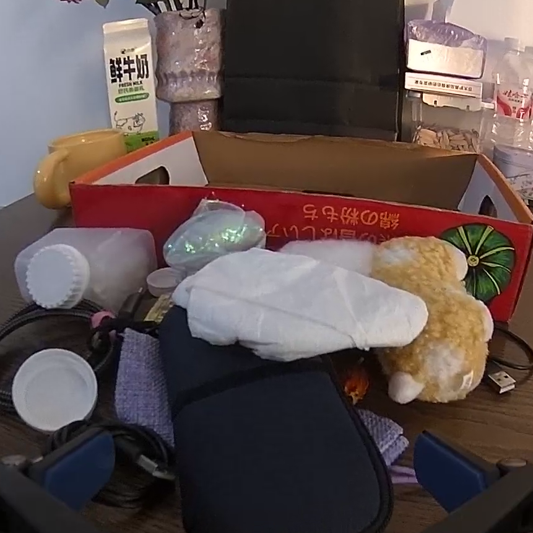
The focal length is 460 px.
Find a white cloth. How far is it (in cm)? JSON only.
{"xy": [286, 306], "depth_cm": 18.7}
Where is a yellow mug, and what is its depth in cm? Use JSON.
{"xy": [79, 152], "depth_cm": 46.1}
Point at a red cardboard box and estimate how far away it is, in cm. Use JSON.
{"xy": [437, 183], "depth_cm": 45.1}
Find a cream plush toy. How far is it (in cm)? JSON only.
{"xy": [441, 364], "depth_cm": 19.2}
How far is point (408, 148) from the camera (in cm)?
44.1
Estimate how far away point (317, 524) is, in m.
0.14
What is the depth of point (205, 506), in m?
0.15
